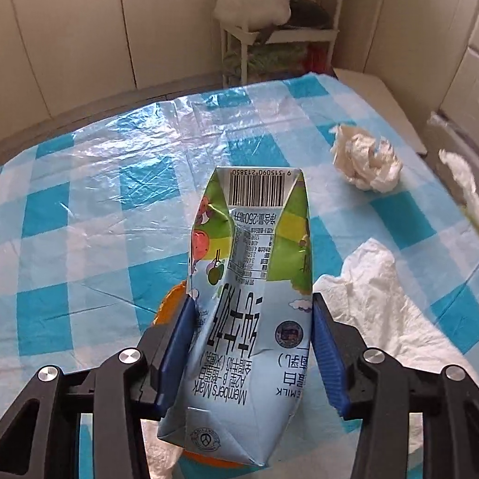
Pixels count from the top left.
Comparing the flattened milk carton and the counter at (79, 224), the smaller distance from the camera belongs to the flattened milk carton.
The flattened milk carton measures 5 centimeters across.
